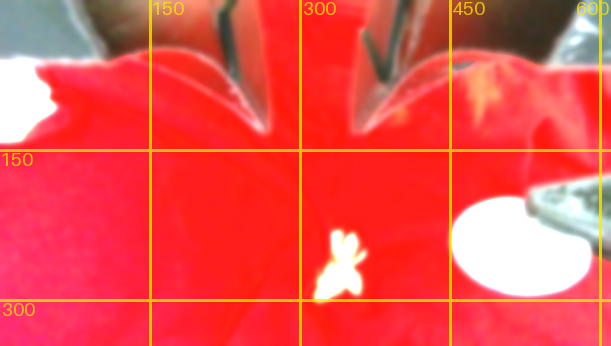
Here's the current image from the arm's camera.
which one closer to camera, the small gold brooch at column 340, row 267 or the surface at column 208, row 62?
The surface at column 208, row 62.
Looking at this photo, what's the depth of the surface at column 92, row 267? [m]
0.166 m.
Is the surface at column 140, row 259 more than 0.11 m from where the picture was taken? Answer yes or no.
Yes.
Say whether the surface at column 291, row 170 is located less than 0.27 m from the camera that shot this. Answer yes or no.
Yes.
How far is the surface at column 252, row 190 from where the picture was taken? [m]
0.175 m.
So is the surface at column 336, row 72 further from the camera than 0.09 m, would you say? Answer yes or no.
Yes.
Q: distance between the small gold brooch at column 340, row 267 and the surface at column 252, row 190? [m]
0.064 m.
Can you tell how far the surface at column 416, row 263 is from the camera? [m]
0.183 m.
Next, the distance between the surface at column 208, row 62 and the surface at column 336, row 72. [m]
0.116 m.
